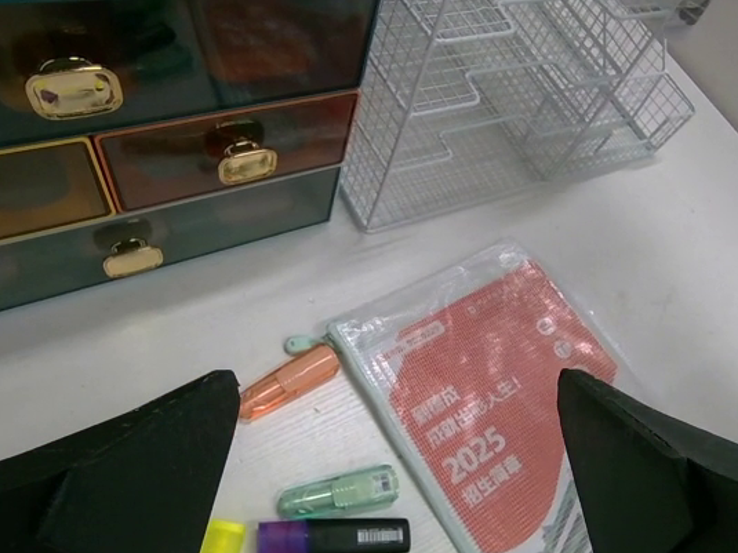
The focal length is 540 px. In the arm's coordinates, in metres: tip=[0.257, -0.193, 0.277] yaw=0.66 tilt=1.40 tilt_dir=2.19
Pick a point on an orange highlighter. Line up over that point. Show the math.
Orange highlighter: at (305, 373)
Going straight down, the gripper lands at: (312, 521)
Gap right in the image ≈ -0.016 m
Gap up in the image ≈ 0.107 m
Image right, in the arm's axes = (cos(yaw), sin(yaw)) = (cos(0.66), sin(0.66)) = (0.790, 0.613)
Image up, in the arm's axes = (-sin(yaw), cos(yaw)) = (-0.613, 0.790)
Move = gap right × image right + gap up × image up = -0.016 × (0.790, 0.613) + 0.107 × (-0.613, 0.790) = (-0.078, 0.075) m
Target = tip + move = (0.257, -0.193) + (-0.078, 0.075) = (0.179, -0.118) m
Distance to move = √((-0.078)² + 0.075²) = 0.108 m
Already lined up (within 0.02 m)? 0.108 ≥ 0.02, so no
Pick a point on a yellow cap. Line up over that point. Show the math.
Yellow cap: at (222, 542)
Going straight down, the gripper lands at: (312, 521)
Gap right in the image ≈ -0.056 m
Gap up in the image ≈ -0.016 m
Image right, in the arm's axes = (cos(yaw), sin(yaw)) = (cos(0.66), sin(0.66)) = (0.790, 0.613)
Image up, in the arm's axes = (-sin(yaw), cos(yaw)) = (-0.613, 0.790)
Move = gap right × image right + gap up × image up = -0.056 × (0.790, 0.613) + (-0.016) × (-0.613, 0.790) = (-0.034, -0.047) m
Target = tip + move = (0.257, -0.193) + (-0.034, -0.047) = (0.223, -0.240) m
Distance to move = √((-0.034)² + (-0.047)²) = 0.058 m
Already lined up (within 0.02 m)? 0.058 ≥ 0.02, so no
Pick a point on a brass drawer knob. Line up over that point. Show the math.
Brass drawer knob: at (72, 87)
Going straight down, the gripper lands at: (312, 521)
Gap right in the image ≈ -0.141 m
Gap up in the image ≈ 0.155 m
Image right, in the arm's axes = (cos(yaw), sin(yaw)) = (cos(0.66), sin(0.66)) = (0.790, 0.613)
Image up, in the arm's axes = (-sin(yaw), cos(yaw)) = (-0.613, 0.790)
Move = gap right × image right + gap up × image up = -0.141 × (0.790, 0.613) + 0.155 × (-0.613, 0.790) = (-0.206, 0.036) m
Target = tip + move = (0.257, -0.193) + (-0.206, 0.036) = (0.051, -0.157) m
Distance to move = √((-0.206)² + 0.036²) = 0.209 m
Already lined up (within 0.02 m)? 0.209 ≥ 0.02, so no
